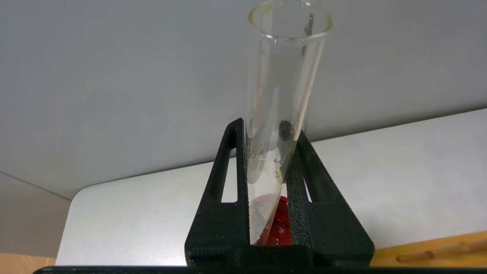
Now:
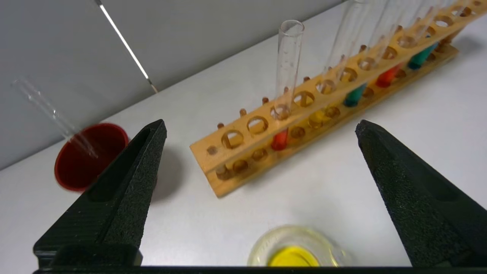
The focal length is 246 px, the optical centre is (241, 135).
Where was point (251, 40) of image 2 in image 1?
[434, 111]
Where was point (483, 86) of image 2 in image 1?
out of view
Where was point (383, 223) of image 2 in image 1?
out of view
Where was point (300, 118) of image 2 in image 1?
out of view
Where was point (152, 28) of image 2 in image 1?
[345, 87]
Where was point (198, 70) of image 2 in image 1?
[357, 129]
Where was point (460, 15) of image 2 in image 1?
out of view
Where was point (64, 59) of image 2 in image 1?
[246, 101]
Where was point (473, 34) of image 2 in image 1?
out of view
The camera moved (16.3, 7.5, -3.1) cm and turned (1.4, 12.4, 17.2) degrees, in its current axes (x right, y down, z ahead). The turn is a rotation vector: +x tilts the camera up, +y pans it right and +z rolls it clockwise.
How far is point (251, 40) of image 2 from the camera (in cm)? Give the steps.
Match in image 1: (434, 111)
Lens distortion: small
Corrected for the turn = (434, 111) rotated by (-1.4, -12.4, -17.2) degrees = (347, 78)
Shift in x = 347 - 251 = 96 px
Pixels from centre = 347 - 241 = 106 px
Depth = (focal length * move right - pixels from centre * move ahead) / shift = (246 * 16.3 - 106 * (-3.1)) / 96 = (4009.8 - (-328.6)) / 96 = 4338.4 / 96 = 45.2 cm
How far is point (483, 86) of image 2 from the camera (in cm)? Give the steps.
Match in image 1: out of view, so can't triangulate
Estimated depth ≈ 34.3 cm
